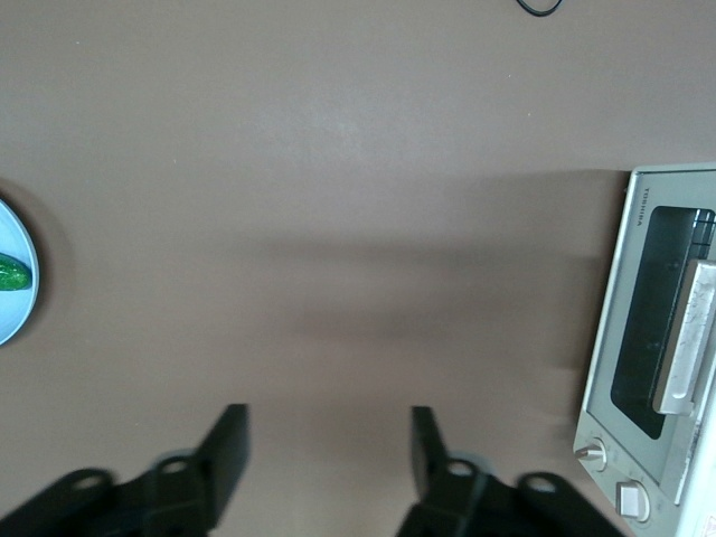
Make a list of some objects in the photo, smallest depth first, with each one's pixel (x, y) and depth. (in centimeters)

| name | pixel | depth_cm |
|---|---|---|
| white toaster oven | [646, 435] | 41.9 |
| green cucumber | [15, 275] | 51.1 |
| light blue plate | [16, 307] | 53.2 |

